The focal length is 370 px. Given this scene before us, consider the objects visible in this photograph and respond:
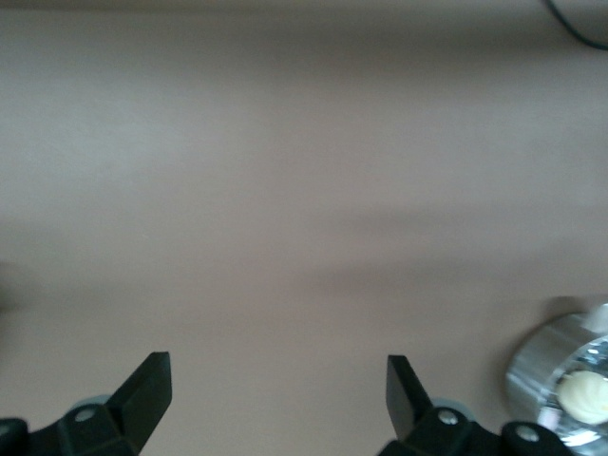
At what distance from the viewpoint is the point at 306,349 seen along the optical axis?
0.551 meters

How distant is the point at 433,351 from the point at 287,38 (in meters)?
0.502

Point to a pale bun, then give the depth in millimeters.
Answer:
[580,396], 563 millimeters

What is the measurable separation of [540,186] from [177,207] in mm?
527

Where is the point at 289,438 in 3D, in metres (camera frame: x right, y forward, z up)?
(-0.027, 0.573, -0.328)

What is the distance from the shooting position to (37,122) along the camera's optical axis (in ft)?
1.545

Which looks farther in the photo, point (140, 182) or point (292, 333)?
point (292, 333)

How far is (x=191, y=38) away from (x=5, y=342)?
19.36 inches

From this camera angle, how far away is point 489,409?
59.6 cm

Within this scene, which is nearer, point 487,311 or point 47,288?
point 47,288

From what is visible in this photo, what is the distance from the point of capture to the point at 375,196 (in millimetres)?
523

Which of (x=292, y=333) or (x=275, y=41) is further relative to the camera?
(x=292, y=333)

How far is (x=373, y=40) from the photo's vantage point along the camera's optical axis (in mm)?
491

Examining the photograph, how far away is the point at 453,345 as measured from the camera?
1.873 feet

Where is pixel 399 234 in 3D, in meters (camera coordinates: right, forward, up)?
(0.135, 0.535, -0.007)

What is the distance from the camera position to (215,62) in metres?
0.478

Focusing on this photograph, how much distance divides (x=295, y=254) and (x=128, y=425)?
41.5cm

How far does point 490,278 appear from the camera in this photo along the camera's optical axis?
0.558 metres
